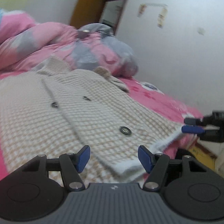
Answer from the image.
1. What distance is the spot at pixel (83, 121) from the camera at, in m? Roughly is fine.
about 0.28 metres
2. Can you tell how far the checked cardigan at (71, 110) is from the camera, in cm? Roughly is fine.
about 30 centimetres
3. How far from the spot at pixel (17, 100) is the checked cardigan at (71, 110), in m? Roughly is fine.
about 0.16 metres
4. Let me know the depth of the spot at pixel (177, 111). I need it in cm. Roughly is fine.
about 58 centimetres
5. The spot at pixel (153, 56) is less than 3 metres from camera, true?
yes
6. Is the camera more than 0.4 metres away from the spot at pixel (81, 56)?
yes
